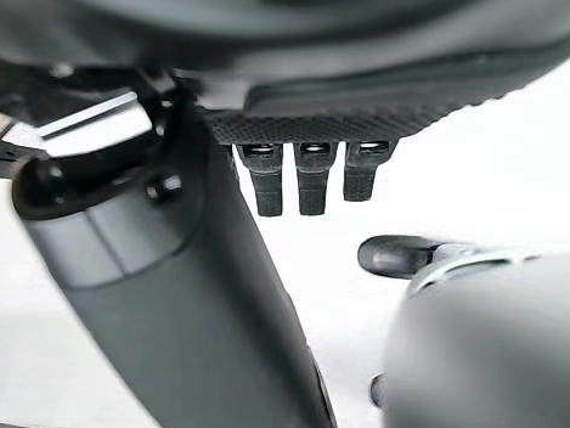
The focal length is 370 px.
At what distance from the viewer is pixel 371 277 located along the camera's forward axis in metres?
0.554

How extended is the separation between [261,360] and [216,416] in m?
0.014

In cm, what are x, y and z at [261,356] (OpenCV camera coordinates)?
(-0.4, 2.7, 6.6)

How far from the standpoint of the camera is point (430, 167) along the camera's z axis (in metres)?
0.541

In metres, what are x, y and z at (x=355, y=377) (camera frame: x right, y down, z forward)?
(0.109, 0.254, 0.551)

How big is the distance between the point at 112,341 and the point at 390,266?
506 millimetres

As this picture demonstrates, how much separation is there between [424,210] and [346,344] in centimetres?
23.2

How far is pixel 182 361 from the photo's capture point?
5.9cm

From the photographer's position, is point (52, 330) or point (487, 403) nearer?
point (487, 403)

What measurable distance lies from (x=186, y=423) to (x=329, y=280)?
0.514 meters

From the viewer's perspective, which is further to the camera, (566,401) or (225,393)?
(566,401)

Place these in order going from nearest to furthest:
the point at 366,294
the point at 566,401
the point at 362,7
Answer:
the point at 362,7 → the point at 566,401 → the point at 366,294

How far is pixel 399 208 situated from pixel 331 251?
0.385 ft

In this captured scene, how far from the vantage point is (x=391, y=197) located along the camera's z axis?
551 millimetres

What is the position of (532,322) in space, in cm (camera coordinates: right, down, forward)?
(11.1, 4.9, 16.5)

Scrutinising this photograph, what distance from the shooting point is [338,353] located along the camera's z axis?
0.559m

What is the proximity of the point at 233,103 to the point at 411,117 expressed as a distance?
0.039 m

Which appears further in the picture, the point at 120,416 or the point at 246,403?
the point at 120,416

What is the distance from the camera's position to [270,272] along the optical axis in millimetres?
72

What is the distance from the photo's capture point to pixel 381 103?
6.9cm

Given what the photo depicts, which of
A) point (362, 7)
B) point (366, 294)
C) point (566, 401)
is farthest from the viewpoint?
point (366, 294)

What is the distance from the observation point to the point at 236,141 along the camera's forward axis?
93 millimetres

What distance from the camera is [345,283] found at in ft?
1.842
